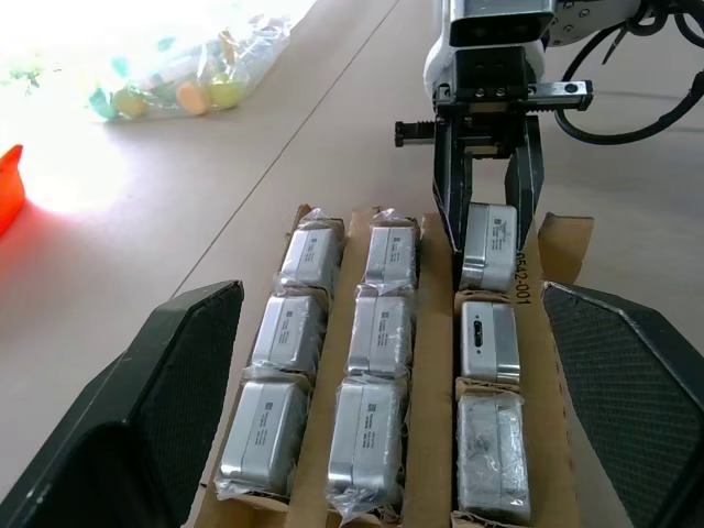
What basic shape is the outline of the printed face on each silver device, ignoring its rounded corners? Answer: Rectangle
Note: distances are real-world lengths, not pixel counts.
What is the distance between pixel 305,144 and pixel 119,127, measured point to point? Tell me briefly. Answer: ~23.4cm
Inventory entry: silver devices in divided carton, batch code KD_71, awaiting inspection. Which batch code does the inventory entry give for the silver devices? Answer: KD_71
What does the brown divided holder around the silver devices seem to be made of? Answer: Cardboard
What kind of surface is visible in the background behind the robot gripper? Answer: A pale, smooth surface with seams
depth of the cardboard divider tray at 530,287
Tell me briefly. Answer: Around 20.9cm.
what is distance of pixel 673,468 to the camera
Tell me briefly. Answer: Roughly 6.1cm.
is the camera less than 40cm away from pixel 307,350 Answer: Yep
